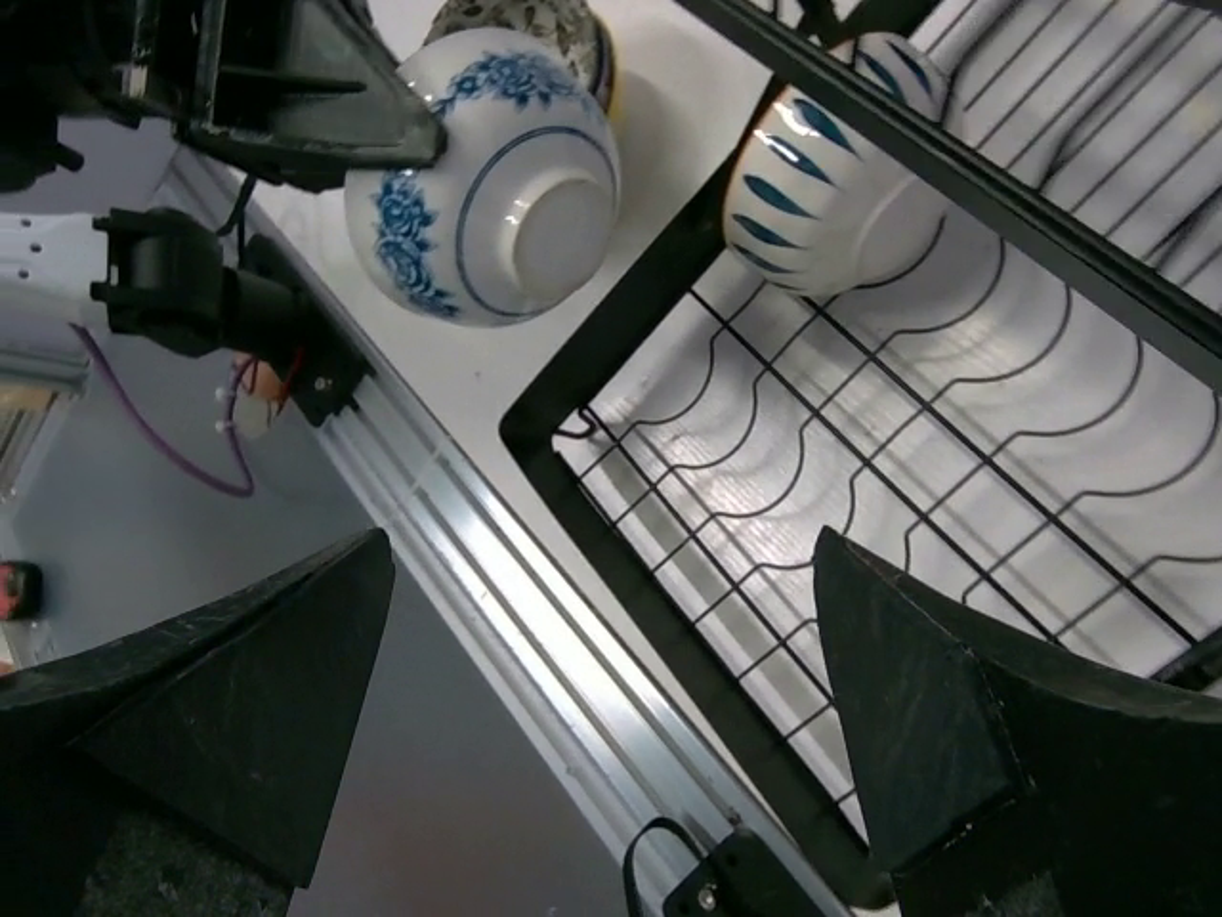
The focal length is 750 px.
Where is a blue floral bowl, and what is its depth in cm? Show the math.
Position in the image: (485, 237)
Opposite edges: (428, 314), (553, 56)
Size in the image = sqrt((553 - 428)**2 + (314 - 56)**2) = 287 px
Physical size ~ 10.7 cm
Depth = focal length * physical size / size in the image = 750 * 10.7 / 287 = 28.0 cm
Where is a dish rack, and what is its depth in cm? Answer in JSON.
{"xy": [999, 415], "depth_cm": 33.3}
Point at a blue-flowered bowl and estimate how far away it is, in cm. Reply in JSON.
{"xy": [825, 214], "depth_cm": 29.5}
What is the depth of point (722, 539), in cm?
39.3
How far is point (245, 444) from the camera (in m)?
0.648
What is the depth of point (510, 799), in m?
0.465
